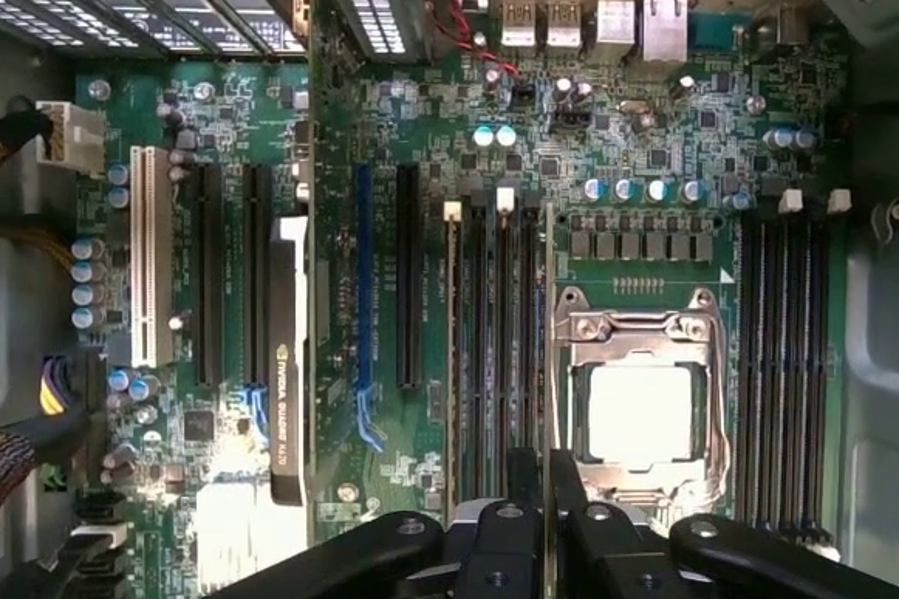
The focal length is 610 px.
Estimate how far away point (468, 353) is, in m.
0.252
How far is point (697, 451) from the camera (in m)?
0.255
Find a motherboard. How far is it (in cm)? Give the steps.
Position in the image: (362, 285)
Edge pixels: (97, 347), (841, 282)
Span in pixels = √((841 − 97)² + (347 − 282)²) = 747 px
Real span ≈ 31.3 cm
Depth = focal length × real span ÷ span in pixels = 610 × 31.3 ÷ 747 = 25.6 cm
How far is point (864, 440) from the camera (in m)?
0.252
